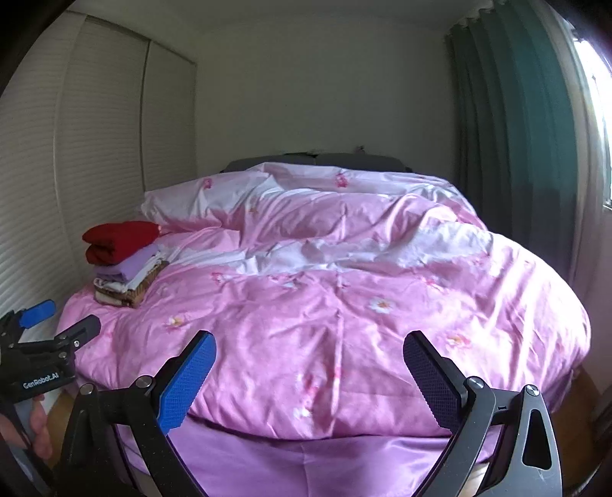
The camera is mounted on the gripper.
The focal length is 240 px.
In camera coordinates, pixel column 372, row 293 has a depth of 566 mm.
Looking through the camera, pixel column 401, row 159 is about 2252 mm away.
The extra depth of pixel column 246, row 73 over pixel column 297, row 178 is 1035 mm.
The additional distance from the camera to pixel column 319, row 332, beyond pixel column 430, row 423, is 154 mm.
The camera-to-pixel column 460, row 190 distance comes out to 2037 mm.
